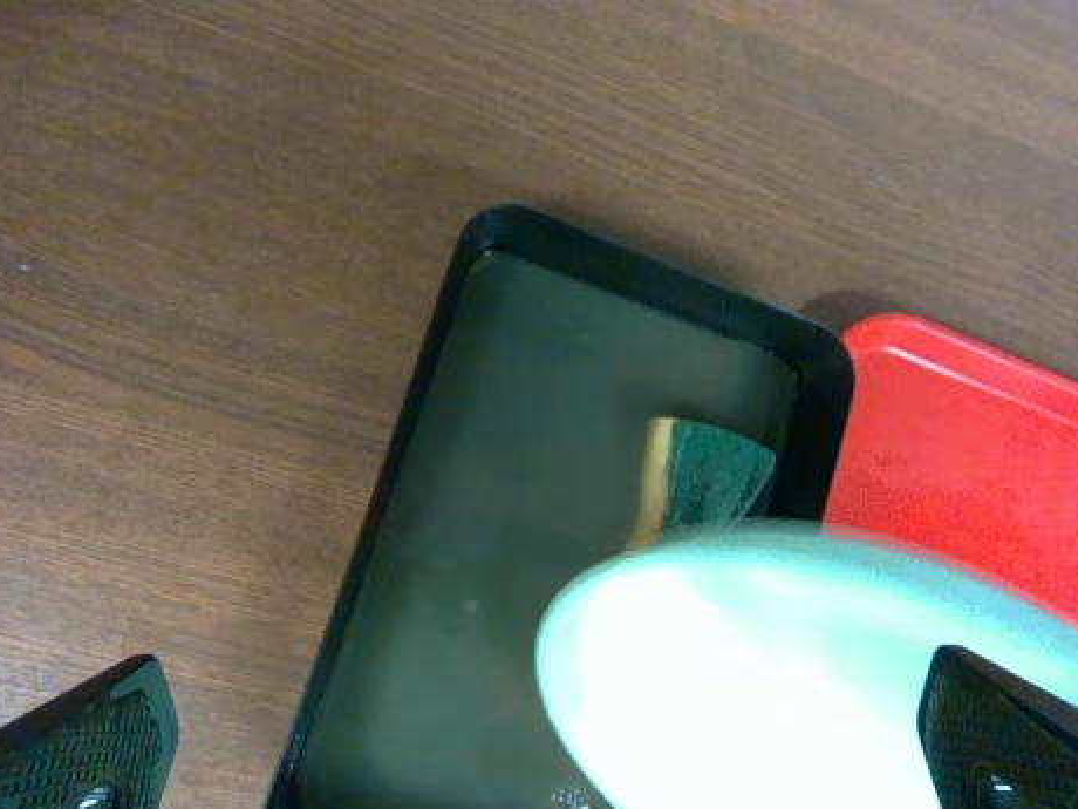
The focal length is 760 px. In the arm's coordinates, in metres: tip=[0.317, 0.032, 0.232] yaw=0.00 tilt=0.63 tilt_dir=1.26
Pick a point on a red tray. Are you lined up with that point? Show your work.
Red tray: pixel (1006, 467)
Going straight down, the gripper lands at: (426, 575)
Gap right in the picture ≈ 0.305 m
Gap up in the picture ≈ 0.056 m
Picture right, in the arm's axes = (cos(yaw), sin(yaw)) = (cos(0.00), sin(0.00)) = (1.000, 0.000)
Picture up, in the arm's axes = (-sin(yaw), cos(yaw)) = (0.000, 1.000)
Move = gap right · picture right + gap up · picture up = 0.305 · (1.000, 0.000) + 0.056 · (0.000, 1.000) = (0.305, 0.056) m
Goal = tip + move = (0.317, 0.032) + (0.305, 0.056) = (0.622, 0.088) m
Distance to move = √(0.305² + 0.056²) = 0.310 m
Lined up (within 0.02 m)? 0.310 ≥ 0.02, so no
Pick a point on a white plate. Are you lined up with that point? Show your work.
White plate: pixel (734, 648)
Going straight down, the gripper lands at: (426, 575)
Gap right in the picture ≈ 0.065 m
Gap up in the picture ≈ -0.008 m
Picture right, in the arm's axes = (cos(yaw), sin(yaw)) = (cos(0.00), sin(0.00)) = (1.000, 0.000)
Picture up, in the arm's axes = (-sin(yaw), cos(yaw)) = (0.000, 1.000)
Move = gap right · picture right + gap up · picture up = 0.065 · (1.000, 0.000) + (-0.008) · (0.000, 1.000) = (0.065, -0.008) m
Goal = tip + move = (0.317, 0.032) + (0.065, -0.008) = (0.382, 0.024) m
Distance to move = √(0.065² + (-0.008)²) = 0.065 m
Lined up (within 0.02 m)? 0.065 ≥ 0.02, so no
